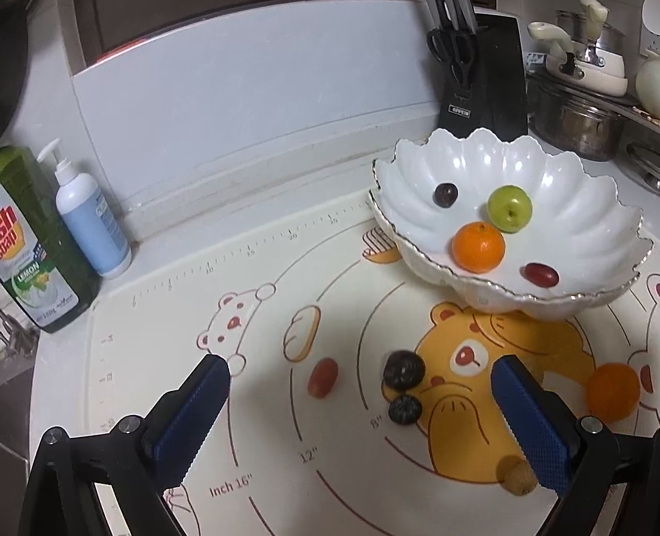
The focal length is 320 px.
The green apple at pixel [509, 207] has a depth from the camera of 27.3 cm.
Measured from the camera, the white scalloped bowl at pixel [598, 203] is 26.5 cm away.
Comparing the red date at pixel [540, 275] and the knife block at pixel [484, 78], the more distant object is the knife block.
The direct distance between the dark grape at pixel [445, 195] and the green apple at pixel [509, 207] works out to 7.5 cm.
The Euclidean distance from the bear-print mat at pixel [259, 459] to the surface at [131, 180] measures 36.5 cm.
